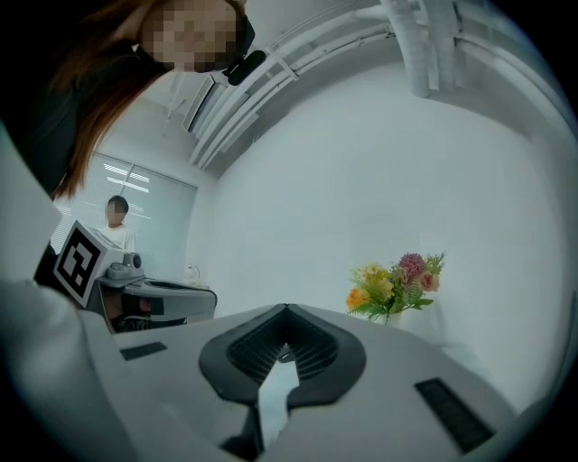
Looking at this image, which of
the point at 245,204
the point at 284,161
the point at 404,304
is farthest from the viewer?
the point at 245,204

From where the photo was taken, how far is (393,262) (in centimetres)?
44.6

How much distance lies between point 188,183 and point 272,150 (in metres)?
1.494

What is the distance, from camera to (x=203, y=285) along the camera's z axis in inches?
60.91

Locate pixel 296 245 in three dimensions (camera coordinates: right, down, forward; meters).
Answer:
(0.045, 0.063, 0.767)

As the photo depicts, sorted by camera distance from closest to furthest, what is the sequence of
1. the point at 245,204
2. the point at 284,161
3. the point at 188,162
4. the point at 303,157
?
the point at 303,157 → the point at 284,161 → the point at 245,204 → the point at 188,162

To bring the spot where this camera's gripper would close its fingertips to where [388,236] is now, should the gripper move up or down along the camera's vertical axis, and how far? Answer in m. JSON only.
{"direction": "up", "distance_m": 0.045}

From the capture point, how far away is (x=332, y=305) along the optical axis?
1.843ft

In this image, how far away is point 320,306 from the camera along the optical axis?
599 millimetres

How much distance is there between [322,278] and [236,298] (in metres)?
0.820

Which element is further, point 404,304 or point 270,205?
point 270,205

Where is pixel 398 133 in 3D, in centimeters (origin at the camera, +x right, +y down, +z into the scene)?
(55.7, -51.2, 48.3)

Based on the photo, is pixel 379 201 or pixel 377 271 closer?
pixel 377 271

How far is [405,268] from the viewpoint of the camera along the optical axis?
251 mm

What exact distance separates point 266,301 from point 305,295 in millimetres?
307

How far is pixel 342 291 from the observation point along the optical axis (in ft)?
1.801

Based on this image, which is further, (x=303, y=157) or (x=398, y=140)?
(x=303, y=157)

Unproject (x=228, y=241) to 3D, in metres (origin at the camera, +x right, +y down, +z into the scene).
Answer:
(-0.624, 0.067, 1.337)

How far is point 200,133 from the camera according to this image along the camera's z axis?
1.397m

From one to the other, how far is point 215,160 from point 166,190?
1050 millimetres

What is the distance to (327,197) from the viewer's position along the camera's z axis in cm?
69.9

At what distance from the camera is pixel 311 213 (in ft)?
2.451

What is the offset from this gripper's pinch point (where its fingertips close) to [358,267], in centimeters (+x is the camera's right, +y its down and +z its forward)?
(29.9, 8.5, 42.5)

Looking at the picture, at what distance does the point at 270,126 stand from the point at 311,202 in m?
1.278

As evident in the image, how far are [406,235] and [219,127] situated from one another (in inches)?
83.13

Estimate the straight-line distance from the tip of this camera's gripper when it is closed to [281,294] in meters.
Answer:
0.723

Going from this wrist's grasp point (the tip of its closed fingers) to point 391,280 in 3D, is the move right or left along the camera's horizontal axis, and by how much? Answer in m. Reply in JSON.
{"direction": "right", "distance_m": 0.252}
